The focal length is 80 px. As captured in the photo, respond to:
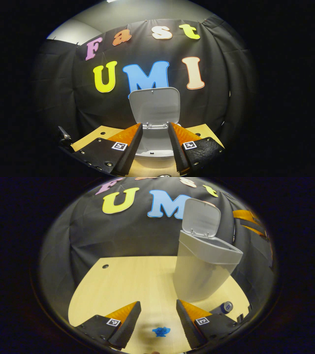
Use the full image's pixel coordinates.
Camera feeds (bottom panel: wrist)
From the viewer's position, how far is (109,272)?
1.480 ft

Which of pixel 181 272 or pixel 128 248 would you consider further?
pixel 128 248

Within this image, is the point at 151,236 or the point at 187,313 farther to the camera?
the point at 151,236

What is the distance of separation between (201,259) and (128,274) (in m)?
0.402

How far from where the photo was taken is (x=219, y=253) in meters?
0.142

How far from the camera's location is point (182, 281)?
286mm

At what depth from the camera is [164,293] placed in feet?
1.142

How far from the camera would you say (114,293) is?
1.057 feet

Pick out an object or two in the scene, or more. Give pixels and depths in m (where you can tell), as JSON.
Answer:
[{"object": "small blue crumpled paper", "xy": [161, 332]}, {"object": "pop can", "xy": [224, 307]}, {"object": "grey garbage bin", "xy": [200, 271], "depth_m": 0.189}, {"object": "pale wooden desktop", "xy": [123, 280], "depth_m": 0.403}]

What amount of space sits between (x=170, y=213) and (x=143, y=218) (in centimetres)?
21.4

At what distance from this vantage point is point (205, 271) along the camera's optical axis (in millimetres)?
180

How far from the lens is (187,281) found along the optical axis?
24.9cm

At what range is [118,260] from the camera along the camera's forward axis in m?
0.578

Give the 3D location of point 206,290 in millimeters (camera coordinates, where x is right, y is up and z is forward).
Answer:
(187, -96, 240)

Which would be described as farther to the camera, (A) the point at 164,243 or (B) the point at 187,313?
(A) the point at 164,243

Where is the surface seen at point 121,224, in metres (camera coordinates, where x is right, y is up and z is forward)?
(-0.285, 0.386, 0.495)

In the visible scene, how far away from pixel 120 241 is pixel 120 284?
0.415 metres

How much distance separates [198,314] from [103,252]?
32.14 inches
